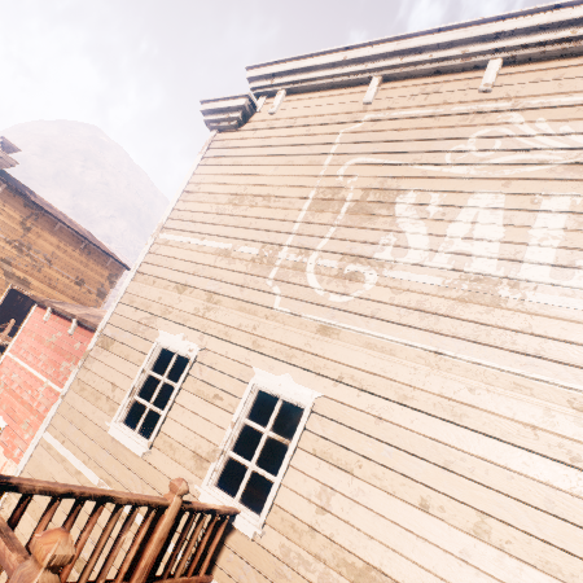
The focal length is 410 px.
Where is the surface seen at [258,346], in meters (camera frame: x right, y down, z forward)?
(-0.46, 0.74, 5.53)

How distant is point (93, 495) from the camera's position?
2.89 metres

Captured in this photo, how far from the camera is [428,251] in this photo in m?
5.16

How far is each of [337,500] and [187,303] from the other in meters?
3.67

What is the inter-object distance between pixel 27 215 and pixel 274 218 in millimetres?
17144

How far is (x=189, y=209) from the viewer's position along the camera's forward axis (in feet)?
25.2

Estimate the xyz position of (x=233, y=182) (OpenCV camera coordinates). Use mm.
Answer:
(-1071, -1970, 7468)

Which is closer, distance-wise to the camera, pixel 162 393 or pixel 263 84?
pixel 263 84

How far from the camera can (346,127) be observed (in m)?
6.83

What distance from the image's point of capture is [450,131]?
5881 millimetres

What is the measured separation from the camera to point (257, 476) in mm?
12191

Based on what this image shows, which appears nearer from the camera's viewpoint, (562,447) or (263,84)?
(562,447)

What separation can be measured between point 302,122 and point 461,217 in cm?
355

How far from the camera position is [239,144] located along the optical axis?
795 cm

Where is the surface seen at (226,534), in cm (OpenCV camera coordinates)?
(-74, 272, 451)

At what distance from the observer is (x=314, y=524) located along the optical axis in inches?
165

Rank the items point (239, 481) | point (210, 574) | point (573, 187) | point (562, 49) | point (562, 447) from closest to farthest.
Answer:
point (562, 447), point (210, 574), point (573, 187), point (562, 49), point (239, 481)

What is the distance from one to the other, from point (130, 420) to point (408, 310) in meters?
4.62

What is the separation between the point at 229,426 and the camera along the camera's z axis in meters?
5.09

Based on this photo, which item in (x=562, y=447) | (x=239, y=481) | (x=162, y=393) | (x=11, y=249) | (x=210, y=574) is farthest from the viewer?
(x=11, y=249)

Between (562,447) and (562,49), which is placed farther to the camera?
(562,49)

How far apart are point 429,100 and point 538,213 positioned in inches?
99.0

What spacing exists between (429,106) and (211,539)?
249 inches
